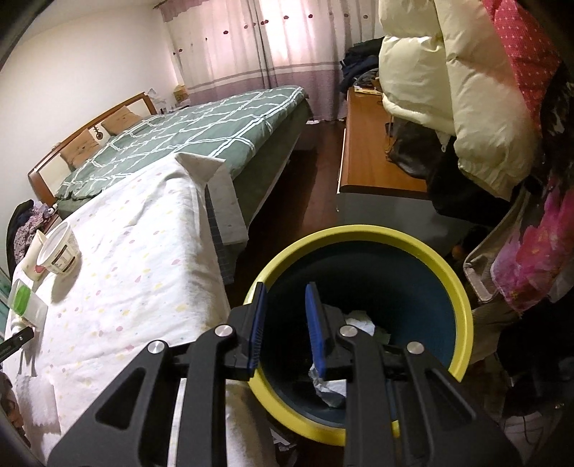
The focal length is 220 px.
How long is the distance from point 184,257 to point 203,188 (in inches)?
9.51

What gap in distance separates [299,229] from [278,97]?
1023 millimetres

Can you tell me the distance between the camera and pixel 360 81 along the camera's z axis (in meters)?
1.514

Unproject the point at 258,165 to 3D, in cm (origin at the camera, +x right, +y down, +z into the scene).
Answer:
(-12.9, -34.2, 104.4)

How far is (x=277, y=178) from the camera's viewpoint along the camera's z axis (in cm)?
129.3

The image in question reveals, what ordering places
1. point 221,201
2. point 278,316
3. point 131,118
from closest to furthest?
point 278,316 < point 221,201 < point 131,118

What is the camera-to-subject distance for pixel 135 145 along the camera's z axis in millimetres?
1460

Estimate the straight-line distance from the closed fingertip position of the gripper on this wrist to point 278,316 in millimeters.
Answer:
137

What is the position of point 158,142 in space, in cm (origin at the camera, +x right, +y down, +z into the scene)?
(-88.2, -65.2, 126.9)

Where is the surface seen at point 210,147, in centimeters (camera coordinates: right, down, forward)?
(-32.2, -38.3, 87.6)

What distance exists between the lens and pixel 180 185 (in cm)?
30.7

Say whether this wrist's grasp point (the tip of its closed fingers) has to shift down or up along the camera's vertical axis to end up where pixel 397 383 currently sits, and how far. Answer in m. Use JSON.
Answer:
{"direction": "down", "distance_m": 0.017}

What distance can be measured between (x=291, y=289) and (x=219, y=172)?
11.87 inches

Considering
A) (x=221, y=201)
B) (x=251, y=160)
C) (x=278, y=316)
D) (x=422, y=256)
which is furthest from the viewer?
(x=251, y=160)

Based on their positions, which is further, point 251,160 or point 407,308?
point 251,160

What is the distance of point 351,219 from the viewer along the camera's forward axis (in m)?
0.590

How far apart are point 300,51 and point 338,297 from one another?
278.9cm

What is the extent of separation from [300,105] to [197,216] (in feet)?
5.604

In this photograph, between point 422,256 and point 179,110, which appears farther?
point 179,110

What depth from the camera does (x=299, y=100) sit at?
1.561m

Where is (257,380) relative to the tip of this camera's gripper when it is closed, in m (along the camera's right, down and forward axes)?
(-0.024, 0.084, 0.023)

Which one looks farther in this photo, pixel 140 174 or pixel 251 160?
pixel 251 160

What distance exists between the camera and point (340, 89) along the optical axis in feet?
6.029

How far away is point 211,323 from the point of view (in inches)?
6.58

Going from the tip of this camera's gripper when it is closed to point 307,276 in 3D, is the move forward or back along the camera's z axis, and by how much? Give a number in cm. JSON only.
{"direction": "forward", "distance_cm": 13.7}

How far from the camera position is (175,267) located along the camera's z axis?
195 millimetres

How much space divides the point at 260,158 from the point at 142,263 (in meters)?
0.946
